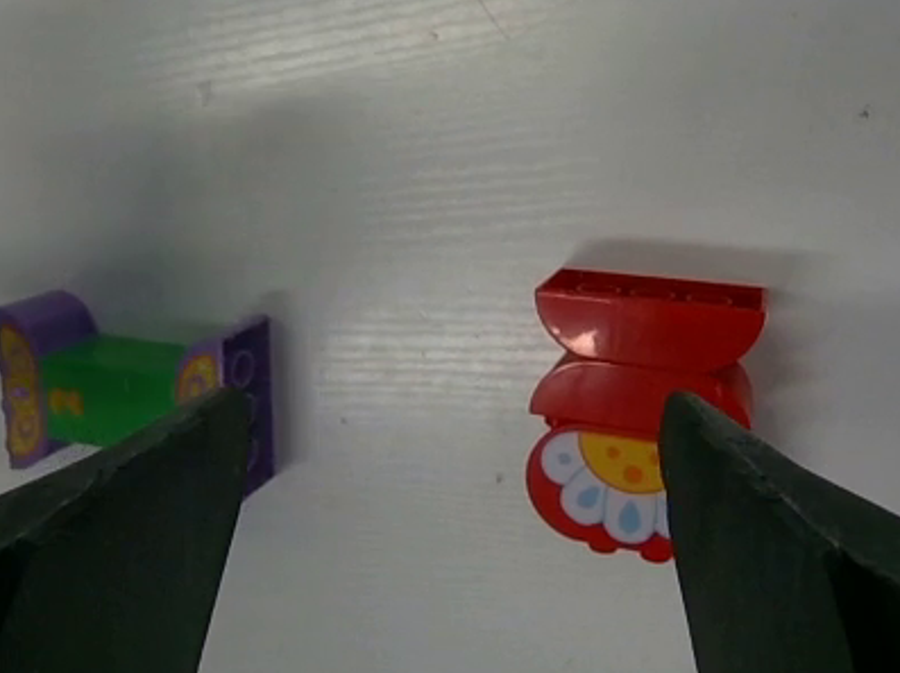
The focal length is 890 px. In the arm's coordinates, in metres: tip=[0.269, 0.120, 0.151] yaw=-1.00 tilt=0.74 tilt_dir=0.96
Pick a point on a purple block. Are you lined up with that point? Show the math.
Purple block: at (48, 322)
Where the gripper would land, going straight down: (596, 294)
Error right in the picture ≈ -0.204 m
Error up in the picture ≈ -0.023 m
Picture right, in the arm's axes = (cos(yaw), sin(yaw)) = (cos(-1.00), sin(-1.00)) = (0.540, -0.841)
Picture up, in the arm's axes = (-sin(yaw), cos(yaw)) = (0.841, 0.540)
Move = error right * picture right + error up * picture up = -0.204 * (0.540, -0.841) + (-0.023) * (0.841, 0.540) = (-0.130, 0.159) m
Goal = tip + move = (0.269, 0.120) + (-0.130, 0.159) = (0.139, 0.279) m
Length of the move = sqrt((-0.130)^2 + 0.159^2) = 0.205 m
Lined up (within 0.02 m)? 0.205 >= 0.02, so no
